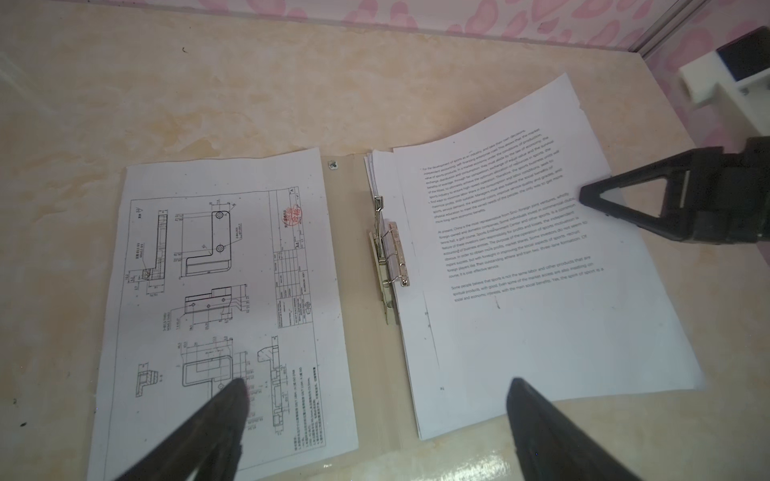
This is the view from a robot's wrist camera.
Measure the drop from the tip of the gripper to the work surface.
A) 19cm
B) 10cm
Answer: A
